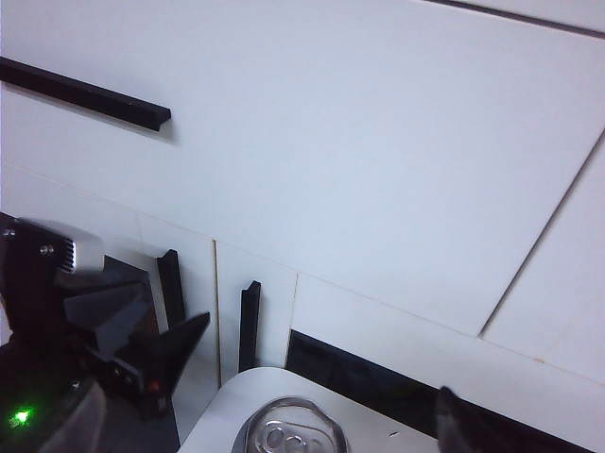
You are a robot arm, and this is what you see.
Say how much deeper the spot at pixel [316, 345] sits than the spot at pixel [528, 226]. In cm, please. around 13.5 cm
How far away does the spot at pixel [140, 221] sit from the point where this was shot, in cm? around 34.2 cm
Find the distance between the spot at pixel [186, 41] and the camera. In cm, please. around 23.3 cm
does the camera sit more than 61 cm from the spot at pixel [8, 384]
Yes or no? no
